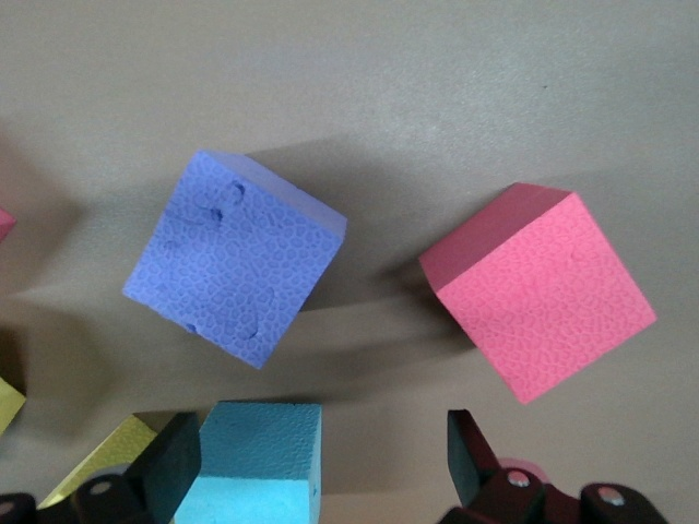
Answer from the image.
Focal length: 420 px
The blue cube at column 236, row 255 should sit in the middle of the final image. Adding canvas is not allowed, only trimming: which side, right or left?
right
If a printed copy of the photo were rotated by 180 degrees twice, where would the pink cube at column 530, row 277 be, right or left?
right
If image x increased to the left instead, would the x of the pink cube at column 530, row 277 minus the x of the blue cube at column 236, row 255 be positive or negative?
negative
